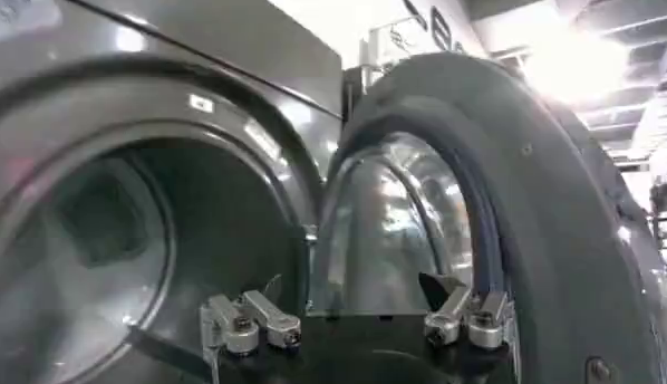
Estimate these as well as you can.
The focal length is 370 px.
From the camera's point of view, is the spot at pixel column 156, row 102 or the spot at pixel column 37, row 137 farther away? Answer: spot at pixel column 156, row 102
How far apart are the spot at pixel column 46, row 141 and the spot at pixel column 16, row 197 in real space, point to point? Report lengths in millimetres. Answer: 57
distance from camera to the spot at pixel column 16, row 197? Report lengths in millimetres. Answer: 328
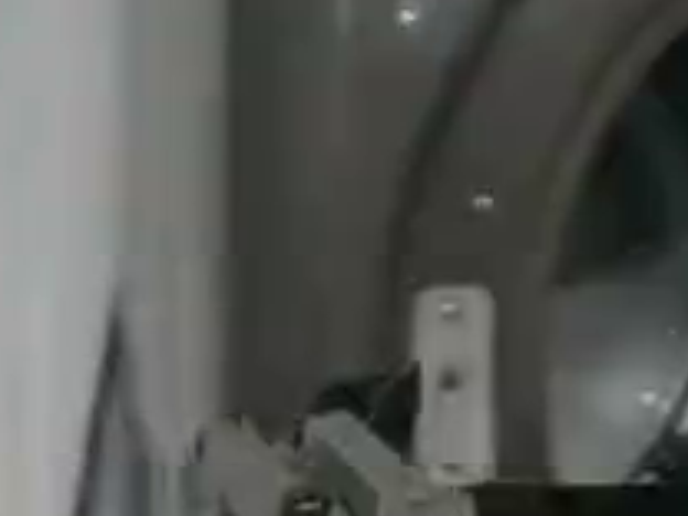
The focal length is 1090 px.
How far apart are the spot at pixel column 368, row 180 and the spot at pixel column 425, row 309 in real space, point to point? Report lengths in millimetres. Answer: 58
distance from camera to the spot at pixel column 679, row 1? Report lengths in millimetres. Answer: 474
